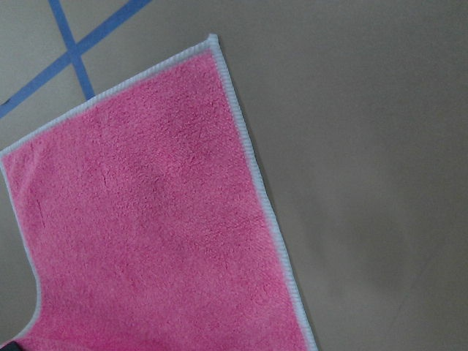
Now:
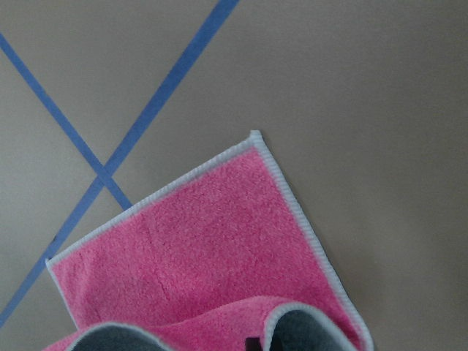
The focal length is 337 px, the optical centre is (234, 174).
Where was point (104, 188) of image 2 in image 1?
[71, 65]
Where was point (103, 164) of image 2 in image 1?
[76, 41]
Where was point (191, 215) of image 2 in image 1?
[145, 112]
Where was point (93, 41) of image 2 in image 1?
out of view
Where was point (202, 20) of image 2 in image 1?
out of view
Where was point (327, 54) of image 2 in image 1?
out of view
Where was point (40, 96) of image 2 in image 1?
out of view
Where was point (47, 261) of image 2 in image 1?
out of view
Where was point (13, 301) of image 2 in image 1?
out of view
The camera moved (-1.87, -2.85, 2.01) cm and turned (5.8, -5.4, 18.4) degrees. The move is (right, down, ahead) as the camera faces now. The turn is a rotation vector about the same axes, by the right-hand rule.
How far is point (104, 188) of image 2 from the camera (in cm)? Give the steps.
Same point in image 1: (71, 65)
Lens distortion: small
Corrected for the turn = (71, 65) rotated by (-5.8, 5.4, -18.4) degrees = (92, 153)
Disparity in y = 153 - 188 = -35 px
Pixels from centre = 153 - 174 = -21 px
Depth = (focal length * move down - pixels from centre * move ahead) / disparity = (337 * (-2.85) - (-21) * 2.01) / (-35) = (-960.45 - (-42.21)) / (-35) = -918.24 / (-35) = 26.2 cm
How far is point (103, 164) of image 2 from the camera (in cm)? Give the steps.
Same point in image 1: (76, 41)
Lens distortion: small
Corrected for the turn = (76, 41) rotated by (-5.8, 5.4, -18.4) degrees = (90, 130)
Disparity in y = 130 - 164 = -34 px
Pixels from centre = 130 - 174 = -44 px
Depth = (focal length * move down - pixels from centre * move ahead) / disparity = (337 * (-2.85) - (-44) * 2.01) / (-34) = (-960.45 - (-88.44)) / (-34) = -872.01 / (-34) = 25.6 cm
